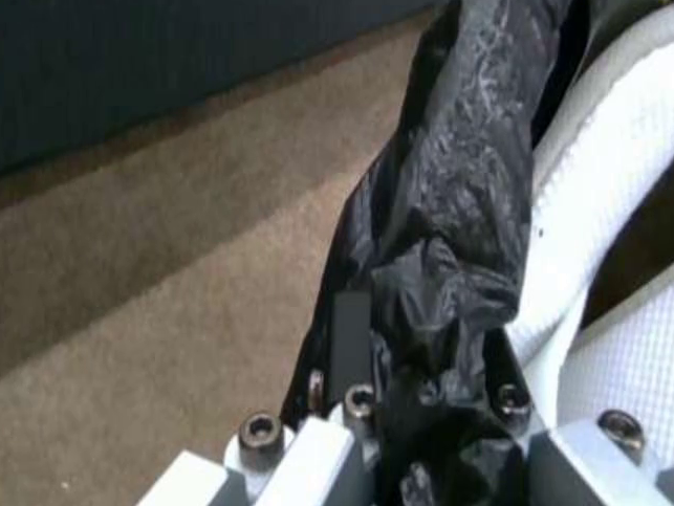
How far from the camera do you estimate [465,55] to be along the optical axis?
0.400ft

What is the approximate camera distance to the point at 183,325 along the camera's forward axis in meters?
0.494

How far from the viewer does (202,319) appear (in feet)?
1.653

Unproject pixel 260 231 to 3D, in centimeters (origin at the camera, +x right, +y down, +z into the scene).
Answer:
(-8.3, -1.8, 57.5)

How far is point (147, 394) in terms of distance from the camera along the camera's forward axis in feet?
1.488

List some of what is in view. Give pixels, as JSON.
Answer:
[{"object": "black bag", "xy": [451, 249]}]

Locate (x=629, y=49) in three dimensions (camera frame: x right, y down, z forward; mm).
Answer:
(82, -43, 143)

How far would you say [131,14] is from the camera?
0.989 ft

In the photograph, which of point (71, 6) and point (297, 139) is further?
point (297, 139)

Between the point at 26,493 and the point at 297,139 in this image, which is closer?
the point at 26,493

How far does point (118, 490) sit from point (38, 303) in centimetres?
14.7

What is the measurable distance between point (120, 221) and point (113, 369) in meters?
0.122

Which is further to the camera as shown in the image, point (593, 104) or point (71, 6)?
point (71, 6)

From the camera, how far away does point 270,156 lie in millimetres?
629

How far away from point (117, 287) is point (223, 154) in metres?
0.177

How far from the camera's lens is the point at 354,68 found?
759 mm

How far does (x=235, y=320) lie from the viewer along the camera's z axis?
1.686 ft

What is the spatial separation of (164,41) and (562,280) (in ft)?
0.859
